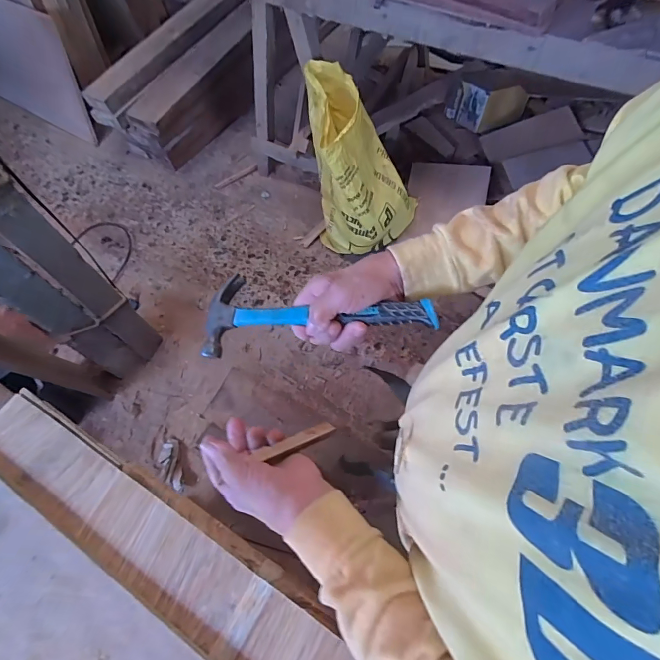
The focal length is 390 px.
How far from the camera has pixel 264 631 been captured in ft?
1.325

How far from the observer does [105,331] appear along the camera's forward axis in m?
1.220

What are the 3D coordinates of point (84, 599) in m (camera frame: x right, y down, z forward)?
(-0.261, 0.286, 0.411)

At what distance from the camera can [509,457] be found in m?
0.209

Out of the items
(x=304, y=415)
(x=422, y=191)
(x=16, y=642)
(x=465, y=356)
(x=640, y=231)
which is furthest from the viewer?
(x=422, y=191)

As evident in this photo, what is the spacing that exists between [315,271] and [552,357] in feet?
4.431

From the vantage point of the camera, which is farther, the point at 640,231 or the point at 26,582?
the point at 26,582

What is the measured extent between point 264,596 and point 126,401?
48.41 inches

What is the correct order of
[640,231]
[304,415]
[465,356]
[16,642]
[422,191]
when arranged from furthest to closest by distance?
1. [422,191]
2. [304,415]
3. [16,642]
4. [465,356]
5. [640,231]

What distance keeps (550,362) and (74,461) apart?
541 millimetres

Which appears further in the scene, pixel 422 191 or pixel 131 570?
pixel 422 191

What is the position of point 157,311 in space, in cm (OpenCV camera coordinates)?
(-67.5, -7.1, 151.1)

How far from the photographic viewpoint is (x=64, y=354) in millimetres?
1525

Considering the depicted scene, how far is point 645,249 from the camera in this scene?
162 mm

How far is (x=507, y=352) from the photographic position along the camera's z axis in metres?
0.237

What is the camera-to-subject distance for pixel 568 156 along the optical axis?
153.8cm

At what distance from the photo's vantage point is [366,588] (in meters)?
0.329

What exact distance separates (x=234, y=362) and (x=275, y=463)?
104.0cm

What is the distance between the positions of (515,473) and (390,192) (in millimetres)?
1215

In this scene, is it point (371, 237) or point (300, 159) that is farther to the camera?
point (300, 159)

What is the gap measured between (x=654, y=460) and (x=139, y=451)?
1529 mm

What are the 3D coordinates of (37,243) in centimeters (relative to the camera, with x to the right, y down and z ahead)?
(-69.5, -20.5, 91.3)

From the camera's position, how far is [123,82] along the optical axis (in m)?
1.707
